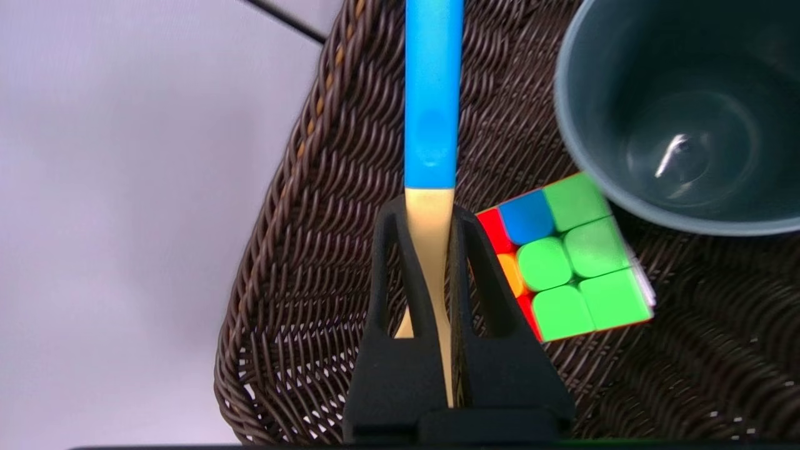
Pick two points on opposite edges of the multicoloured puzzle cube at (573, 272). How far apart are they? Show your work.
Physical size ≈ 5.4 cm
Endpoints: (535, 190), (600, 330)
Size in the image = √((600 - 535)² + (330 - 190)²) = 154 px
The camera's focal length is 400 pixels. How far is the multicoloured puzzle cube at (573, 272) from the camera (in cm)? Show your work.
Distance from the camera = focal length × physical size / size in the image = 400 × 5.4 / 154 = 14.0 cm
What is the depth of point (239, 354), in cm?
19.3
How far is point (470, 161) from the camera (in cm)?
23.0
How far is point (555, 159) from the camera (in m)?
0.206
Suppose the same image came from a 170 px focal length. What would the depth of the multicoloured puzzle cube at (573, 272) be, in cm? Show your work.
Distance from the camera = focal length × physical size / size in the image = 170 × 5.4 / 154 = 6.0 cm
